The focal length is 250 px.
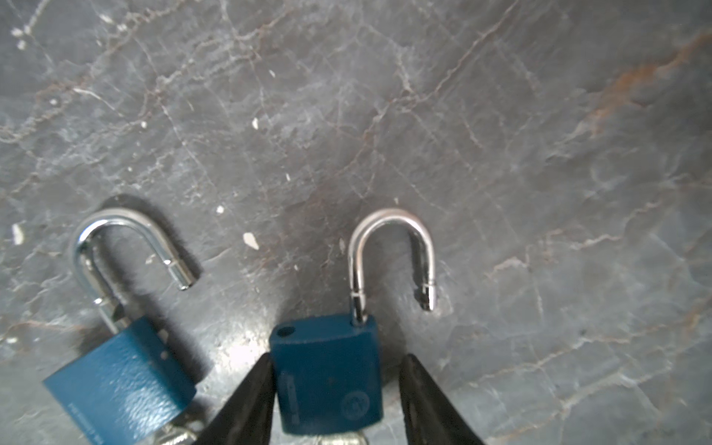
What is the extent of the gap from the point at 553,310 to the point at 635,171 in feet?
0.176

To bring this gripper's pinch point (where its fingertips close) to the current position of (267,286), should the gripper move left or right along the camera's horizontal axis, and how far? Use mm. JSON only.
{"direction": "left", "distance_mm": 26}

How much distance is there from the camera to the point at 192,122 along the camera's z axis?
85 millimetres

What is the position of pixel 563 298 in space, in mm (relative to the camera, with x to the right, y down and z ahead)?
(85, 27, 94)

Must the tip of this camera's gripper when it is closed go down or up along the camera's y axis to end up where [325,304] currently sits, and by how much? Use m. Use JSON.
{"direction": "up", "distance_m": 0.022}

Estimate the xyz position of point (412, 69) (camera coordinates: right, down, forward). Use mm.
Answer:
(24, -47, 82)

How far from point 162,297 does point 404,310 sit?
0.092 meters

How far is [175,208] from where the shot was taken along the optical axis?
89 mm

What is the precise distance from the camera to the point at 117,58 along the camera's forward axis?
8.2 centimetres

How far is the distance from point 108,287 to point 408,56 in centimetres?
13.1

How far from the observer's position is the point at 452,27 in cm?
8.0

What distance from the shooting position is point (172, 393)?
87 millimetres

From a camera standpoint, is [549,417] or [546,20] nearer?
[546,20]

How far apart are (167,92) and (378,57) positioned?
71 millimetres

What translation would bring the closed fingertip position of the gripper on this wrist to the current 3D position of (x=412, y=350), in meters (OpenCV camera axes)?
(0.029, -0.004, 0.003)

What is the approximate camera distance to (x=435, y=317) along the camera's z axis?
9.5 cm

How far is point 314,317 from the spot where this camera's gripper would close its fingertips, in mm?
19

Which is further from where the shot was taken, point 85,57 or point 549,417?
point 549,417

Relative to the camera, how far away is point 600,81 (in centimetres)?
8.3

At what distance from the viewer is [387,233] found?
90 mm

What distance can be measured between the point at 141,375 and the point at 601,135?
17.5 centimetres

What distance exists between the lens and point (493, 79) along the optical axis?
8.3 centimetres

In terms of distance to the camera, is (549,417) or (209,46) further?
(549,417)

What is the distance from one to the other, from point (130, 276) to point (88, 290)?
14mm

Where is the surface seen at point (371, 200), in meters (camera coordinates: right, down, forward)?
(0.011, -0.008, 0.089)
